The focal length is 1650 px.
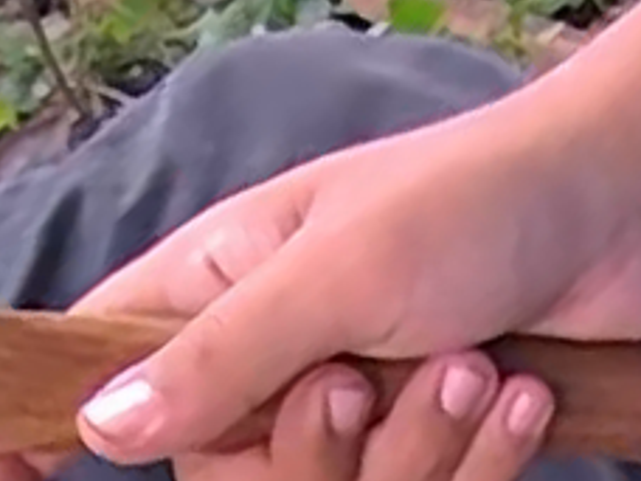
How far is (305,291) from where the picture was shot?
31.7 centimetres

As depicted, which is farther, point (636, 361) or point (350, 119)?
point (350, 119)

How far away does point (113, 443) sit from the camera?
12.54 inches

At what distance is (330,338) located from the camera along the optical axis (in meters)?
0.323

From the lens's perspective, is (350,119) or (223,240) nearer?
(223,240)

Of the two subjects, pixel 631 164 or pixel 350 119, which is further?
pixel 350 119

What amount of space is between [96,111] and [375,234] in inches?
28.12

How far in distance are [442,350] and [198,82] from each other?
9.49 inches

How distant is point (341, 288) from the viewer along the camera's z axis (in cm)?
31.7

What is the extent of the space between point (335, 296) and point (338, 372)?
2.3cm

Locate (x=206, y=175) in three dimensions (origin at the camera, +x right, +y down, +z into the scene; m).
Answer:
(-0.036, -0.020, 0.522)

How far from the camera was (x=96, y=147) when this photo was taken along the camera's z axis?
563mm

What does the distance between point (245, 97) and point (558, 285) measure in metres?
0.212

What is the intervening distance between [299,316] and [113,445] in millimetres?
44

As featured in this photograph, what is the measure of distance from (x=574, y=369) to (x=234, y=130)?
198mm

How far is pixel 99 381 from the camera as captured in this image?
1.089ft

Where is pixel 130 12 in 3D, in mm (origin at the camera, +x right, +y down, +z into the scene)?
(-124, -149, 1087)

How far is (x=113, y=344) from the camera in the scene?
0.334m

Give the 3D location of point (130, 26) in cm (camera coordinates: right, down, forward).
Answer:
(-12.1, -13.6, 105.8)

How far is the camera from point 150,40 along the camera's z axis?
3.523ft

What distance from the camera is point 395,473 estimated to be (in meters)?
0.340
